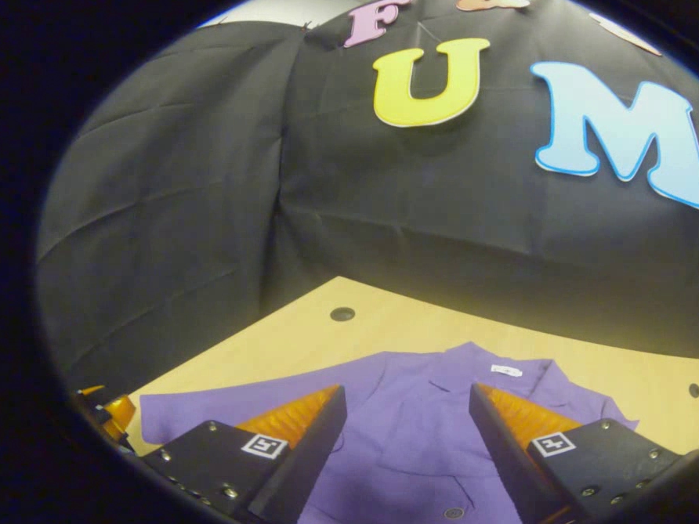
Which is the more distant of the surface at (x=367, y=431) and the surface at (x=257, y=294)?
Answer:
the surface at (x=257, y=294)
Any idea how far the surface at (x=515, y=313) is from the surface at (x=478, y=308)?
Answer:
Around 82 millimeters.
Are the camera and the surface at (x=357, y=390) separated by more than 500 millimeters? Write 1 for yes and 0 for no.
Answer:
0
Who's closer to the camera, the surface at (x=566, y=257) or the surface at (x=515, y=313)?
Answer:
The surface at (x=566, y=257) is closest.
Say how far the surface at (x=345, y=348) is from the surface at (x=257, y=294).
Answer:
Looks like 627 millimeters.
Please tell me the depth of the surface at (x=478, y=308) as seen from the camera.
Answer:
471 millimeters, roughly.
